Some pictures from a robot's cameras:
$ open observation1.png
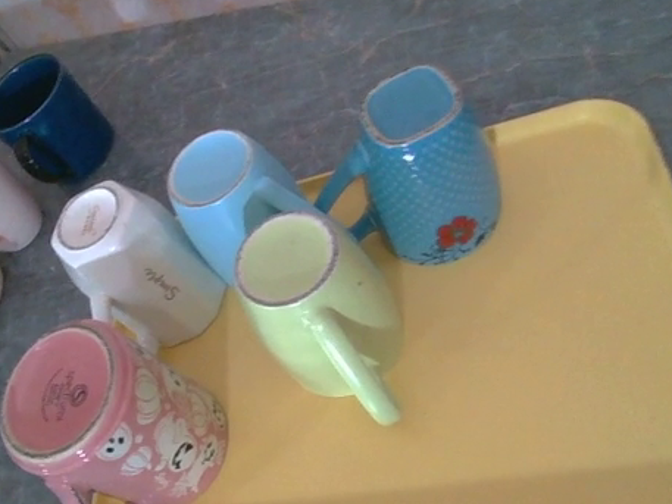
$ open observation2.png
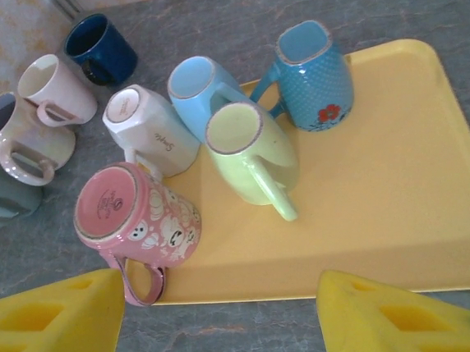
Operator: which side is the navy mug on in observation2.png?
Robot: left
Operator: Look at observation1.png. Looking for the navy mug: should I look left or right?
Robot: left
